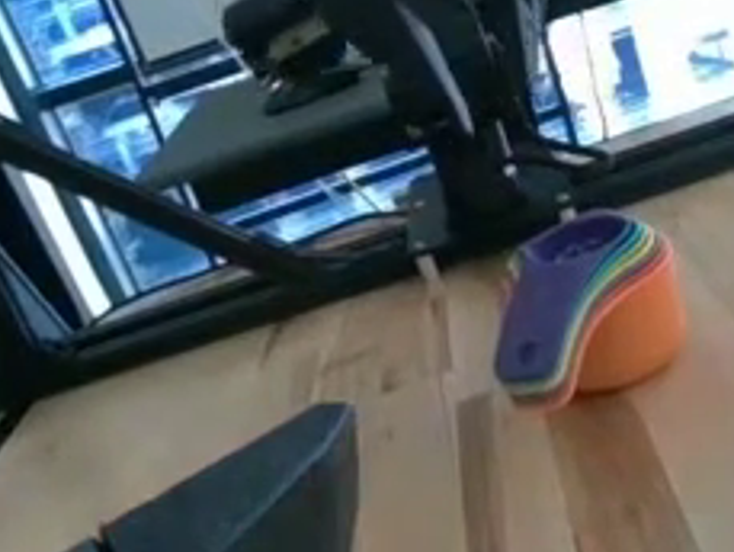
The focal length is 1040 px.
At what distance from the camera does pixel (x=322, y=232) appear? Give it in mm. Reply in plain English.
Estimated at 889 millimeters.
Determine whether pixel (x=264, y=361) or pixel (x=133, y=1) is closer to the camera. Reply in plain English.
Pixel (x=264, y=361), I think.
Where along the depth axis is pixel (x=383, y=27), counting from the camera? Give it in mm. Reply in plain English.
464 millimeters from the camera.
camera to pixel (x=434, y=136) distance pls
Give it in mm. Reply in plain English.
735 millimeters or so.
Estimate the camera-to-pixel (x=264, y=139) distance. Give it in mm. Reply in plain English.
Its depth is about 1177 millimeters.
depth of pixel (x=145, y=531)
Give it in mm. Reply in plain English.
Estimated at 79 millimeters.
